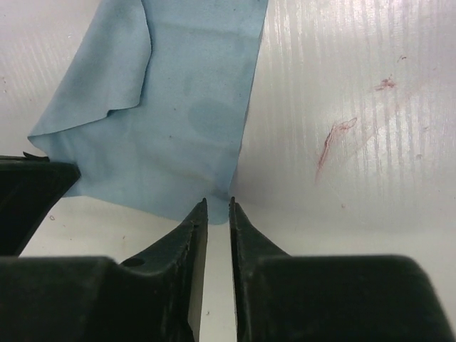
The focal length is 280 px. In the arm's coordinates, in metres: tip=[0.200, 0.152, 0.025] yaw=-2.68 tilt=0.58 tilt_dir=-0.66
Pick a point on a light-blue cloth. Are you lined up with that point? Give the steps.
Light-blue cloth: at (149, 125)
Spot straight below the gripper: (225, 198)
Error right in the picture ≈ -0.043 m
Error up in the picture ≈ 0.042 m
Picture right, in the arm's axes = (cos(yaw), sin(yaw)) = (cos(-2.68), sin(-2.68)) = (-0.895, -0.445)
Picture up, in the arm's axes = (-sin(yaw), cos(yaw)) = (0.445, -0.895)
Move = error right × picture right + error up × picture up = -0.043 × (-0.895, -0.445) + 0.042 × (0.445, -0.895) = (0.057, -0.018) m
New position = tip + move = (0.200, 0.152) + (0.057, -0.018) = (0.257, 0.134) m
Length of the move = √(0.057² + (-0.018)²) = 0.060 m
Lined up (within 0.02 m)? 0.060 ≥ 0.02, so no
